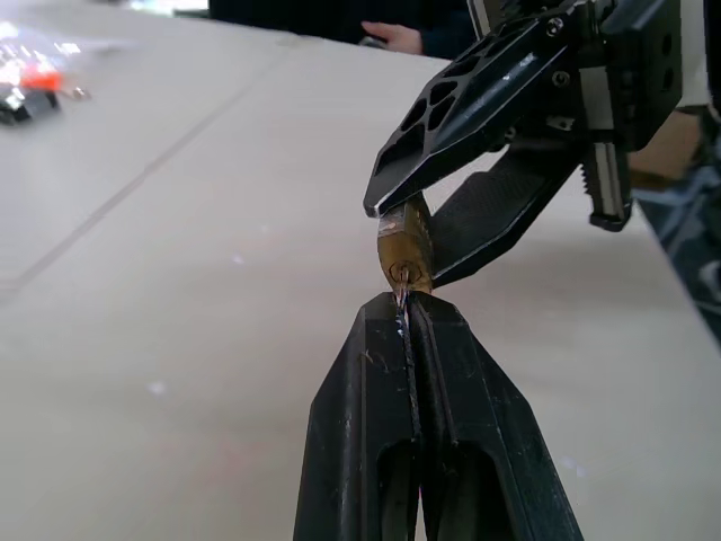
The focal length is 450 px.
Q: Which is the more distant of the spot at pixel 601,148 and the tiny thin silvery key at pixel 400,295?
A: spot at pixel 601,148
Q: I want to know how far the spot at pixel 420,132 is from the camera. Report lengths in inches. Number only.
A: 4.5
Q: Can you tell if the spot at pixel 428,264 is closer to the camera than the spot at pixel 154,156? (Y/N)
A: Y
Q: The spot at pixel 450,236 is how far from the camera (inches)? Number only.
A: 4.9
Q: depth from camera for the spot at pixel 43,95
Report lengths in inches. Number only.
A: 14.1
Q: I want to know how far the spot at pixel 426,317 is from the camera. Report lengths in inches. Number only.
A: 3.1
